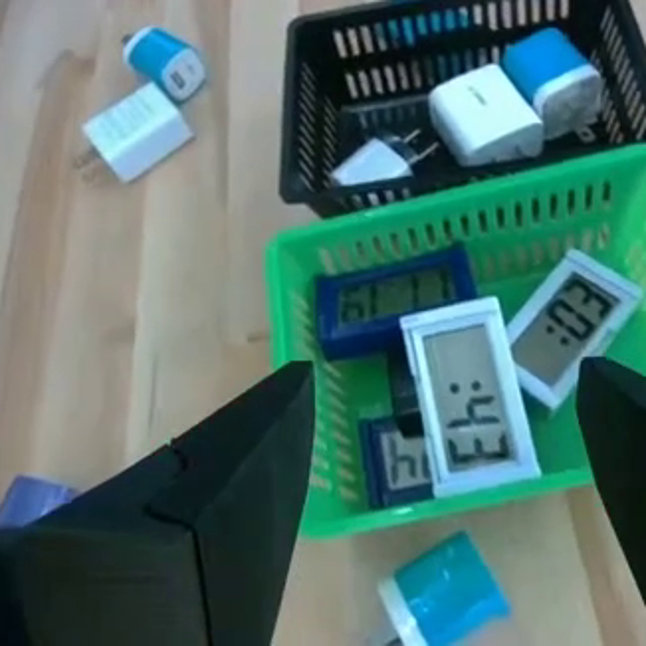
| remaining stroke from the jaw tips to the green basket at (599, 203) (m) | 0.153 |
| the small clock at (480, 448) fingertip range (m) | 0.108 |
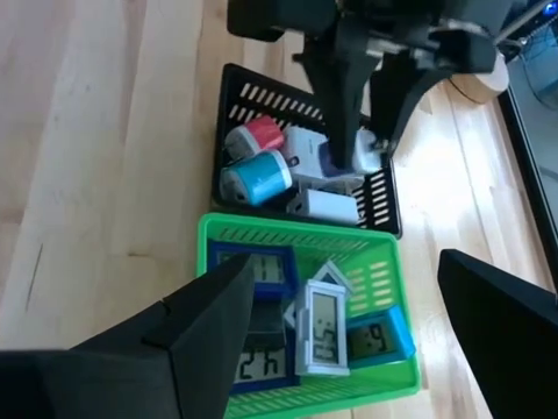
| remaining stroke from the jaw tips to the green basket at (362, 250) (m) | 0.174 |
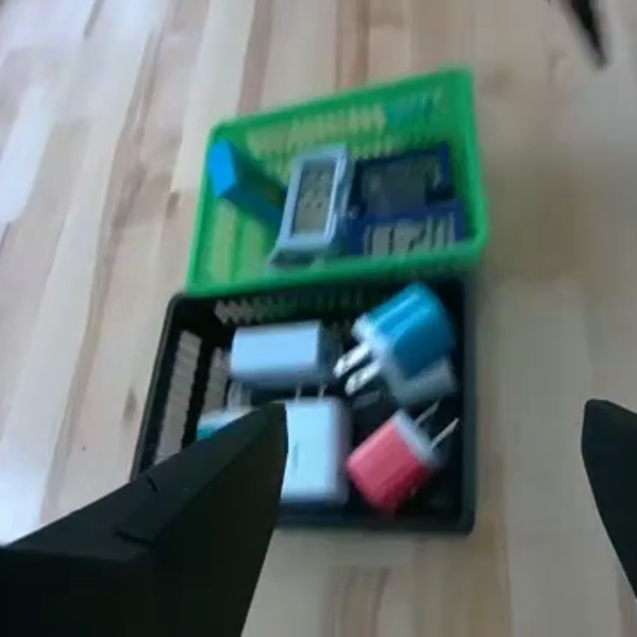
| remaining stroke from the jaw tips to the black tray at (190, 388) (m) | 0.163 |
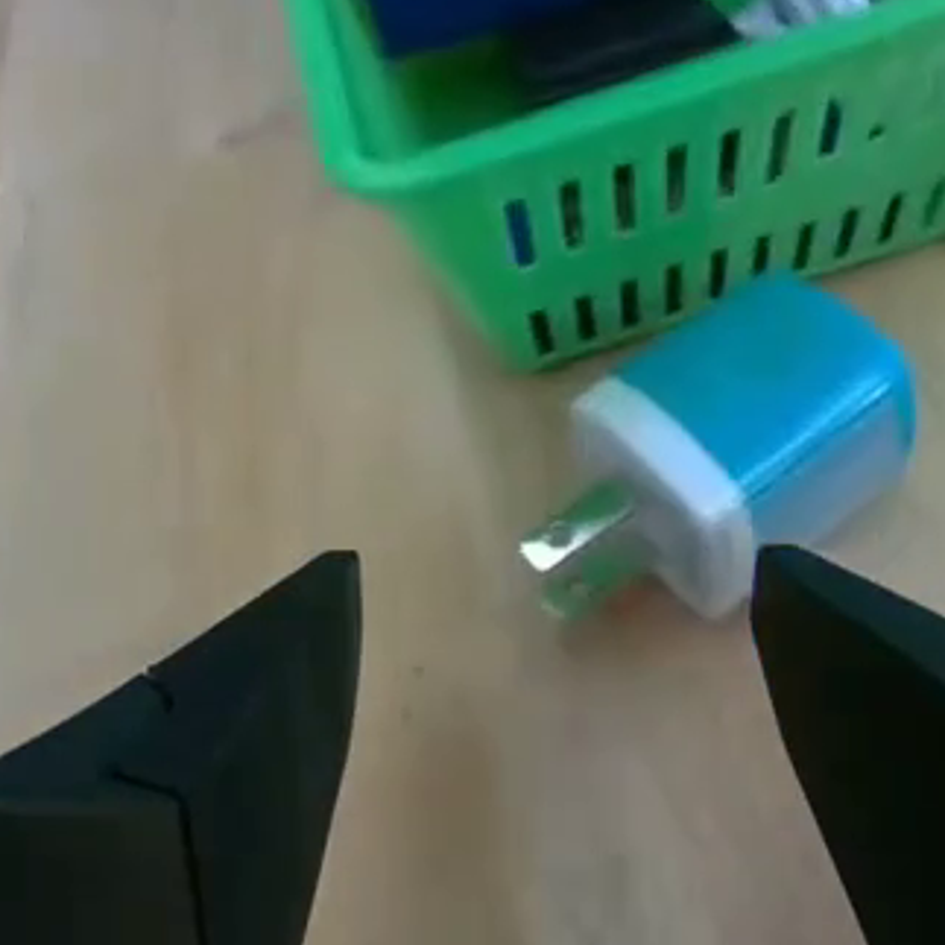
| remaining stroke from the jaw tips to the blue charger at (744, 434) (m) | 0.008 |
